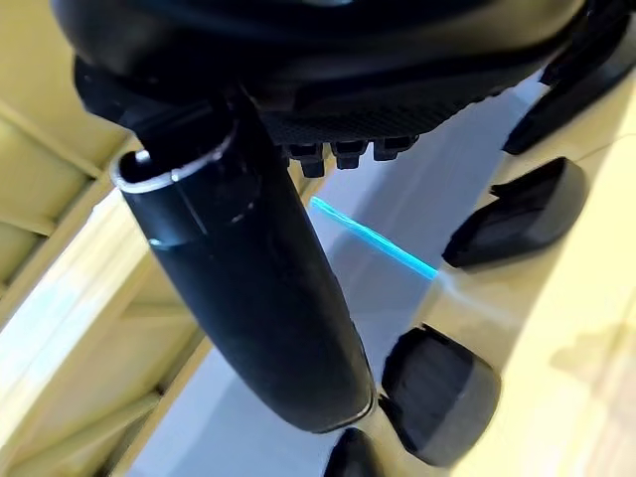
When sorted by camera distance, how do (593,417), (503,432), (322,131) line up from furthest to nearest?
(503,432) → (593,417) → (322,131)

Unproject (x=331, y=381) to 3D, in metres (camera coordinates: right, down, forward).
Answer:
(0.004, 0.035, 0.078)

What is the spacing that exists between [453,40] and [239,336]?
0.065 metres

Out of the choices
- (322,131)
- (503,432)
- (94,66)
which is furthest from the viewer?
(503,432)

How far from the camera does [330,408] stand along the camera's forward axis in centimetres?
8.3

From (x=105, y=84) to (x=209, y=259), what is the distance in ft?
0.101

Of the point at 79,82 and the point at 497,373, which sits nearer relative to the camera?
the point at 79,82

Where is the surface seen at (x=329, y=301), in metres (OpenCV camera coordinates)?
(0.003, 0.012, 0.070)

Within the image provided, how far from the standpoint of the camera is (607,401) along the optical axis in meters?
0.231

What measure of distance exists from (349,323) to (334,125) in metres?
0.048

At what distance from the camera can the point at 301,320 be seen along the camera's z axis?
2.63 inches

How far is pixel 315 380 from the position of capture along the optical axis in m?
0.076

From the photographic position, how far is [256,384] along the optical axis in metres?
0.074

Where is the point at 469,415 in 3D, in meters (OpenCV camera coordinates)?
(0.165, 0.182, 0.325)

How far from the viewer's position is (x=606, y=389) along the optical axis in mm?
236

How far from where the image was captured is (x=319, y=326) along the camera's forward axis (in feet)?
0.228

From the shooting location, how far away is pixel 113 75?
0.144ft

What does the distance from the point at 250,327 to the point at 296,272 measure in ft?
0.052

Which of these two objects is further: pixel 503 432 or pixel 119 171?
pixel 503 432

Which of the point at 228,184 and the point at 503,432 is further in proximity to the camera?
the point at 503,432

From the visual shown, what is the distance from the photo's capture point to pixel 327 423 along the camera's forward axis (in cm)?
8.8

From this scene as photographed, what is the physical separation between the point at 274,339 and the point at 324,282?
1.7 cm
